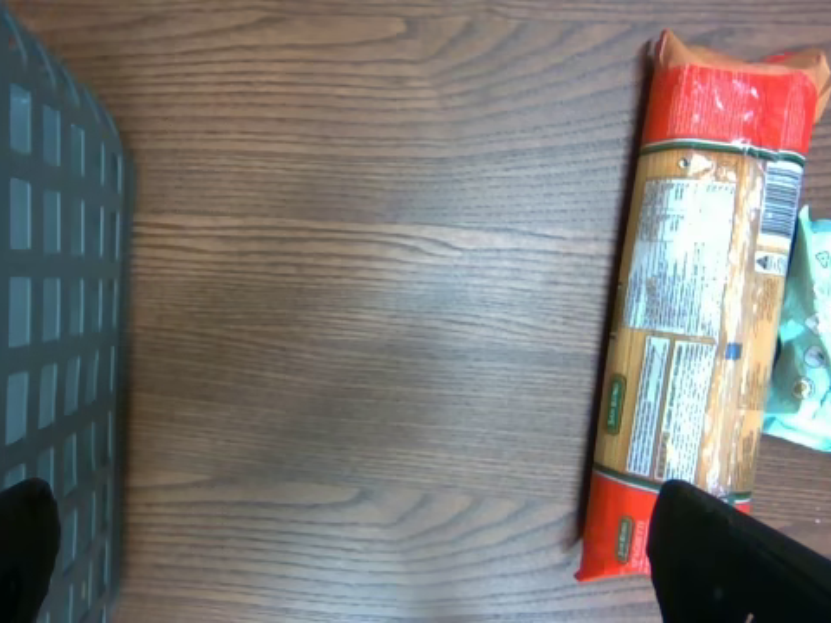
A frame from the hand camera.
* **the white barcode label at (785, 172) lateral offset from jaws:** 23 centimeters to the right
* **up-down alignment to the white barcode label at (785, 172), tool frame:** 1 centimeter up
* **the white barcode label at (785, 172) camera range:** 29 centimeters
